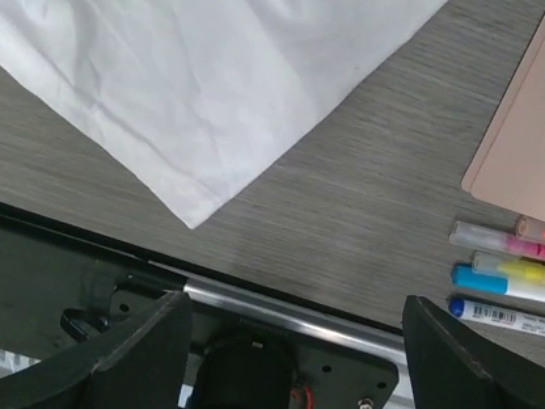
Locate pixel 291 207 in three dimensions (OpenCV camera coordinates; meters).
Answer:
(0.011, 0.002, 0.297)

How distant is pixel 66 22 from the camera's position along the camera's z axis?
0.846ft

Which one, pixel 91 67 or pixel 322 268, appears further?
pixel 322 268

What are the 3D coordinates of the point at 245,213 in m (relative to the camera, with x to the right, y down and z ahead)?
(-0.015, 0.005, 0.303)

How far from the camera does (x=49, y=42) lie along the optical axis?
26.2cm

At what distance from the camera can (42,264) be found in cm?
34.0

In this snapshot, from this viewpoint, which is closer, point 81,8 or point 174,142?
point 81,8

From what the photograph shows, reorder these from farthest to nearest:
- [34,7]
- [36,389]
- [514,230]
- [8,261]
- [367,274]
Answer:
[8,261] → [367,274] → [514,230] → [34,7] → [36,389]

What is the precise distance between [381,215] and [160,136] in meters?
0.13

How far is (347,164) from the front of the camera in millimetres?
280

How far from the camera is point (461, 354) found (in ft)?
0.30

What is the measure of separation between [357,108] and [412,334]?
15.8cm

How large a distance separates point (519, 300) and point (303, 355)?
14.4 cm

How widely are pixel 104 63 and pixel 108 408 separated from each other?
0.22 m

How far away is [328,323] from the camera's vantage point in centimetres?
33.4

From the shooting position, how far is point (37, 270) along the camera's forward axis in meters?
0.34

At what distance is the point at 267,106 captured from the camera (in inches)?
10.54

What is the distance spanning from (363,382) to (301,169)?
16.4cm

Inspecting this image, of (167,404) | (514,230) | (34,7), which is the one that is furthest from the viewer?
(514,230)

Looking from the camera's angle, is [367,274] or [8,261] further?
[8,261]

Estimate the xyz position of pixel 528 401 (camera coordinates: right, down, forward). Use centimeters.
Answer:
(3.4, 2.6, 6.4)

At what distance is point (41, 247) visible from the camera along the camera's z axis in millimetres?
333

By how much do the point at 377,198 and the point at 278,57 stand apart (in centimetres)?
9.4
